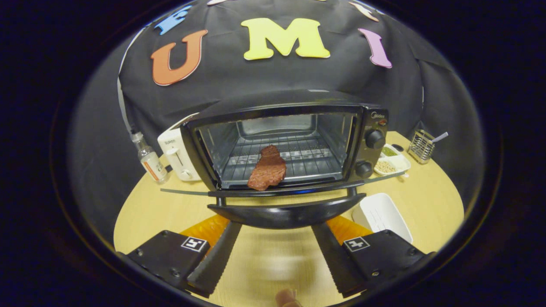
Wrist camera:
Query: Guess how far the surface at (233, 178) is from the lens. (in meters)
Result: 0.294 meters
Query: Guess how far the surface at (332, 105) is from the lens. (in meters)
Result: 0.169 meters
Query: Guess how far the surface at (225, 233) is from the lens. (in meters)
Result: 0.087 meters
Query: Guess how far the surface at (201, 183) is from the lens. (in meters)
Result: 0.338 meters
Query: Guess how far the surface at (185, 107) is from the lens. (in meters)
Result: 0.500 meters
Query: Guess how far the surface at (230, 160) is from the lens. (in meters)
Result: 0.331 meters
